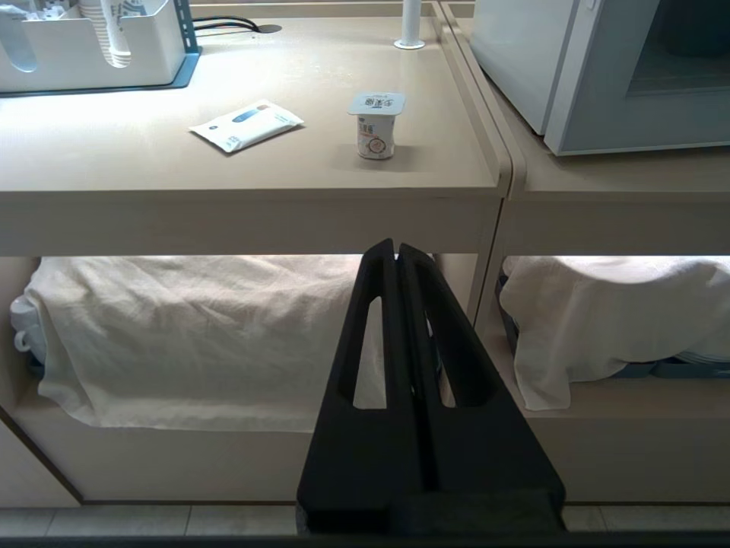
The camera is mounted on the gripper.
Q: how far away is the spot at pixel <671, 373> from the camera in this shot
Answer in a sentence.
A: From where the picture was taken, the spot at pixel <671, 373> is about 37.4 in away.
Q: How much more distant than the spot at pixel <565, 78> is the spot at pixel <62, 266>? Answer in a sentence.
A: Along the optical axis, the spot at pixel <62, 266> is offset behind the spot at pixel <565, 78> by 14.1 in.
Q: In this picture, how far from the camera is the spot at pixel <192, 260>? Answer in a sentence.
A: The spot at pixel <192, 260> appears at a camera distance of 34.9 in.
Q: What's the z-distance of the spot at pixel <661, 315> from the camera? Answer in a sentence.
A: The z-distance from the camera to the spot at pixel <661, 315> is 33.3 in.
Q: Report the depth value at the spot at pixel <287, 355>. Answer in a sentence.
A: In camera coordinates, the spot at pixel <287, 355> has a depth of 34.3 in.
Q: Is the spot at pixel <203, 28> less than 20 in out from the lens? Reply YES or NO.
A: NO.
